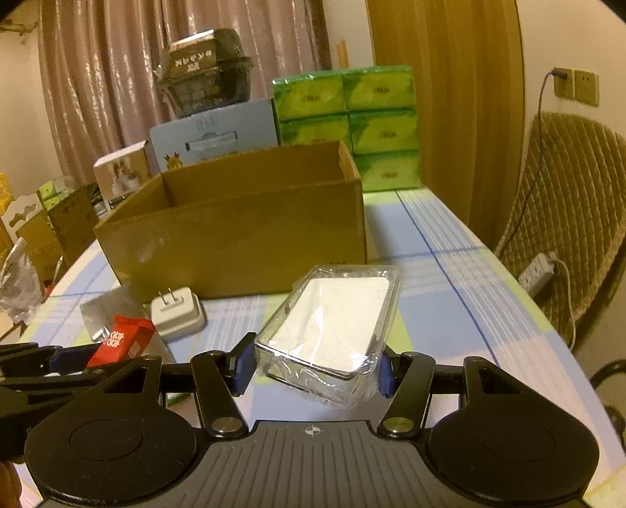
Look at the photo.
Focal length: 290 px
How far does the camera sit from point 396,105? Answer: 18.4 inches or so.
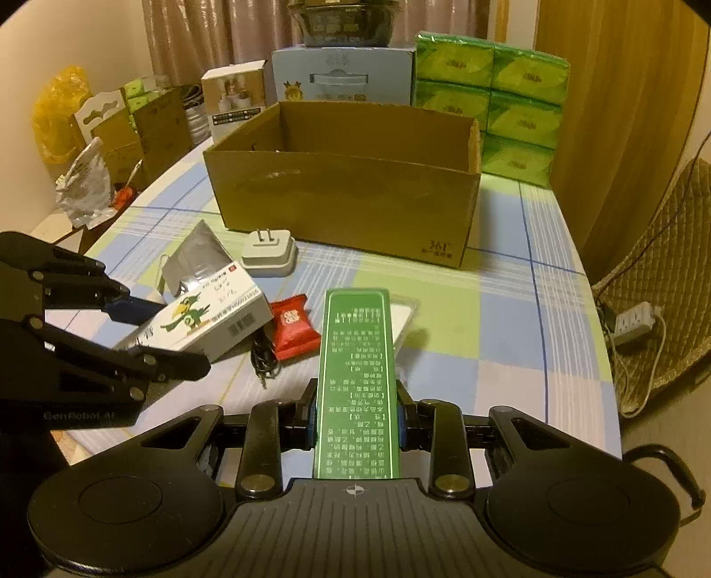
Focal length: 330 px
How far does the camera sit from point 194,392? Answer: 11.3 inches or so.
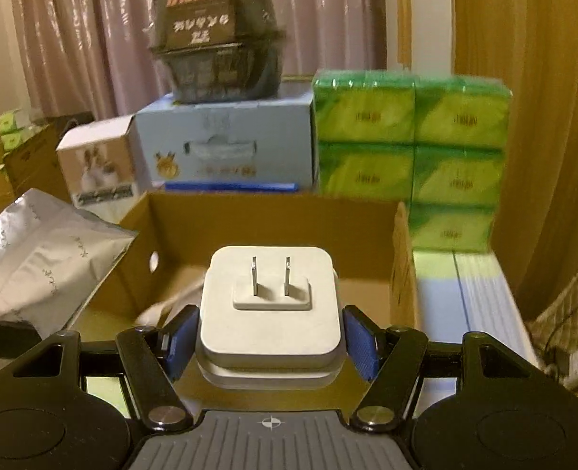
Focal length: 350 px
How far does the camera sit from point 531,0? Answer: 17.4 inches or so.
